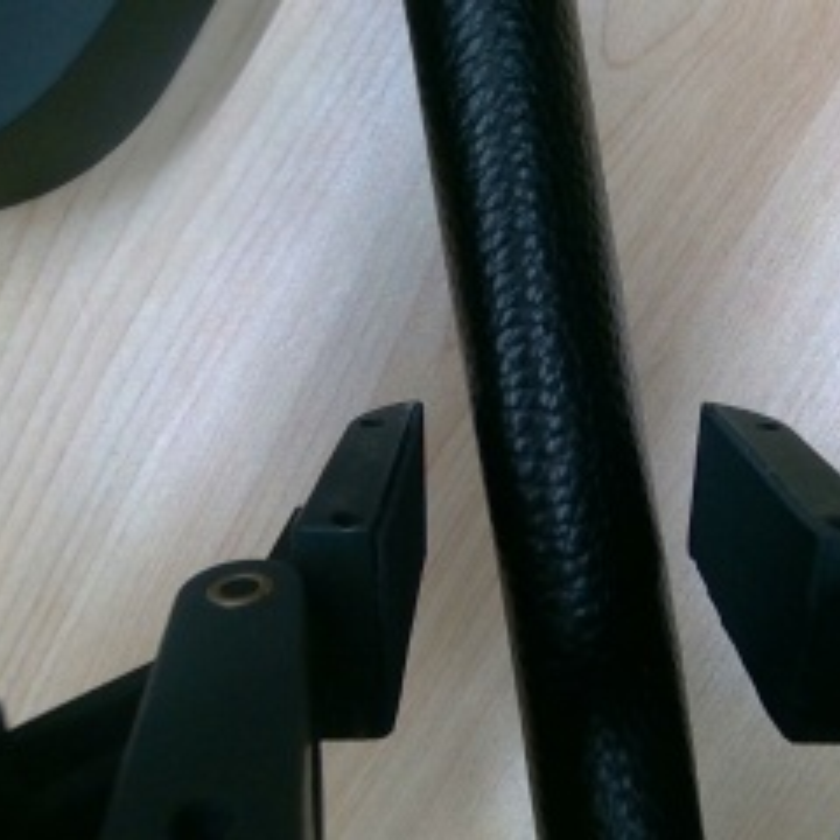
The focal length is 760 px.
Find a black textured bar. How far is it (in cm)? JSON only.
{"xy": [502, 85], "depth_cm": 8.6}
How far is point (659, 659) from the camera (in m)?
0.09
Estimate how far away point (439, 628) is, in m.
0.19
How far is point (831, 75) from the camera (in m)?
0.17
